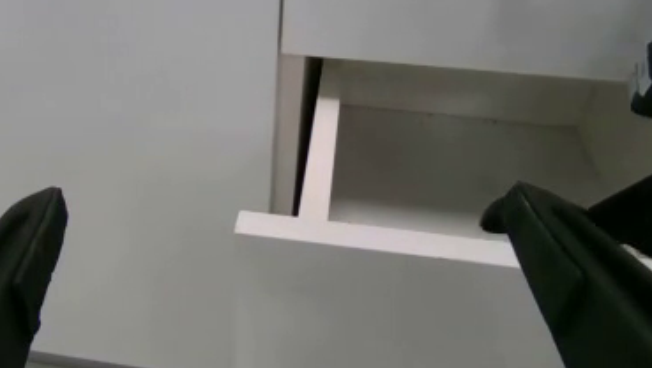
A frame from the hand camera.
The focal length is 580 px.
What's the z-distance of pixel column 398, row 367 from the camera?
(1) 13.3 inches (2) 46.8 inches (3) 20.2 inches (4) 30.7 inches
1
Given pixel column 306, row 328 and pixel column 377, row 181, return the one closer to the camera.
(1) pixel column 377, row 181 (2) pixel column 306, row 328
2
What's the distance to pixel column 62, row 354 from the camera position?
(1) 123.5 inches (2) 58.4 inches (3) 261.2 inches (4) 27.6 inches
4
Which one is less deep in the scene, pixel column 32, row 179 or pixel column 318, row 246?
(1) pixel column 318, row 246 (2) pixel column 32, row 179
1
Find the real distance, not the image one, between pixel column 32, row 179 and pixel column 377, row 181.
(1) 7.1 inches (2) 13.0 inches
2
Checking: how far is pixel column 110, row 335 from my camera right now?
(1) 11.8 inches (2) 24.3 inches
2
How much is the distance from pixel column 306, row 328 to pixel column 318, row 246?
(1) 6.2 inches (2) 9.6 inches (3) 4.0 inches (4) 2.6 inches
4
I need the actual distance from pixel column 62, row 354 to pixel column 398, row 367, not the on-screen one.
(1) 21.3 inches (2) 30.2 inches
1
